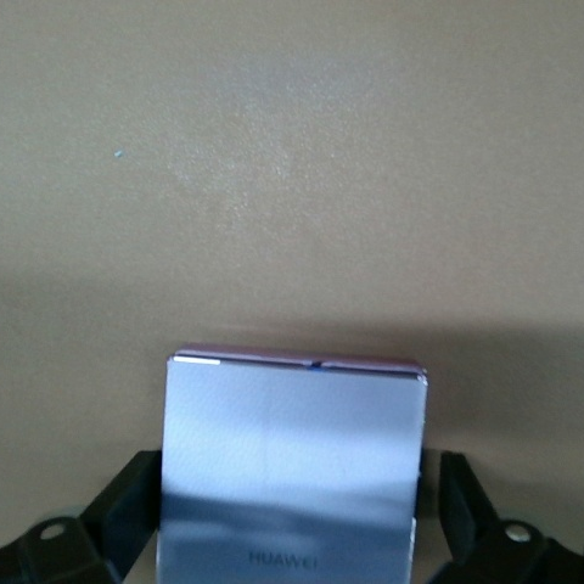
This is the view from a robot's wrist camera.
[request] At which pixel can you see the phone, and how far away, in centimeters?
[reply] (x=292, y=464), 13.2 cm
